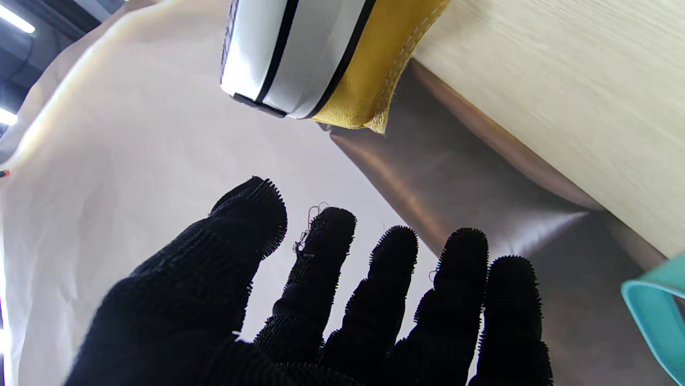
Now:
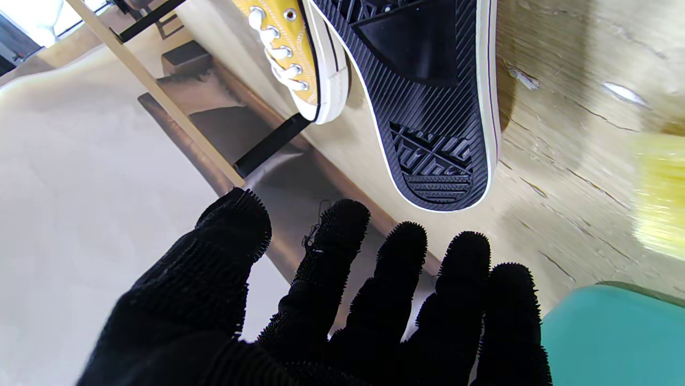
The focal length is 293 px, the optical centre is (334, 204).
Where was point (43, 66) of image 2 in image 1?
[146, 1]
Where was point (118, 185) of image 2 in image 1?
[217, 107]
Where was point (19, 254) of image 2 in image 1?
[141, 168]
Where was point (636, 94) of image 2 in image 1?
out of view
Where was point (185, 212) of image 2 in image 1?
[279, 130]
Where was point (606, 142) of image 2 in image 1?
out of view
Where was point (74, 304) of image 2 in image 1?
[188, 210]
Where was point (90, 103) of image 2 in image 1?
[188, 31]
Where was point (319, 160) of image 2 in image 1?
[419, 73]
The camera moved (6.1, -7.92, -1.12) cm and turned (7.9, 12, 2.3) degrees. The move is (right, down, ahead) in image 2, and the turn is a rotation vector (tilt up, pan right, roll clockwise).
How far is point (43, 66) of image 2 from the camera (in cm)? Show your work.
Match in image 1: (146, 1)
Lens distortion: too large to triangulate
Estimated depth ≈ 82.6 cm
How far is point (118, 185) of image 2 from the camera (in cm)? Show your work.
Match in image 1: (217, 107)
Lens distortion: small
Without the rotation = (217, 107) rotated by (-7.9, -12, -2.3) degrees = (141, 148)
Parallax in y = 148 - 185 = -37 px
Pixels from centre = 148 - 204 = -56 px
Depth = (focal length * move down - pixels from centre * move ahead) / parallax = (293 * (-7.92) - (-56) * (-1.12)) / (-37) = (-2320.56 - 62.72) / (-37) = -2383.28 / (-37) = 64.4 cm
